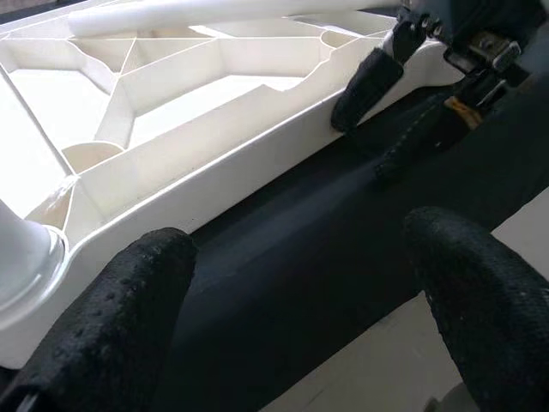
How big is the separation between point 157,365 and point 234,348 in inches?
4.33

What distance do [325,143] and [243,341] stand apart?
13.2 centimetres

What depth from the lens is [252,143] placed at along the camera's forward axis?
0.189 meters

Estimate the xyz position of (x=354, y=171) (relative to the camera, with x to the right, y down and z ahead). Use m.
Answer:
(0.048, -0.022, 0.214)

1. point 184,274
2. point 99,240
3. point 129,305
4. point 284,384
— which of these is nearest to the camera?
point 129,305

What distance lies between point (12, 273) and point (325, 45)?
24.7 cm

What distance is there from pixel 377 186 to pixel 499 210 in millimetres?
99

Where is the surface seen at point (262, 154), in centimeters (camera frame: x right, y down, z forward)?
(-0.8, -2.9, 19.8)

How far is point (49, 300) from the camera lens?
0.434ft

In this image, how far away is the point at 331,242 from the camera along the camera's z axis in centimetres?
19.4

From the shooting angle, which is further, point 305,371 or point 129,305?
point 305,371

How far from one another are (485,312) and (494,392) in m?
0.015

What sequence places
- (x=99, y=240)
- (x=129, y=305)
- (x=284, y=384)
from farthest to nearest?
(x=284, y=384) > (x=99, y=240) > (x=129, y=305)

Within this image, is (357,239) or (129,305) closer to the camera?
(129,305)

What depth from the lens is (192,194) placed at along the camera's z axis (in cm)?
17.9

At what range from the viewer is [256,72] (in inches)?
11.71

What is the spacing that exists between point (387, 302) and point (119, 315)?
0.189 m

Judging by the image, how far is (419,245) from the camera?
91 mm

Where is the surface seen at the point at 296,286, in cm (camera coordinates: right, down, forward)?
(1.1, 4.2, 18.6)

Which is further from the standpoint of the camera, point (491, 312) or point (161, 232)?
point (161, 232)

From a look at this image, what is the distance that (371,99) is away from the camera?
0.219m

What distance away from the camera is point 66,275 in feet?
0.434

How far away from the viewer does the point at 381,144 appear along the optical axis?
228 mm
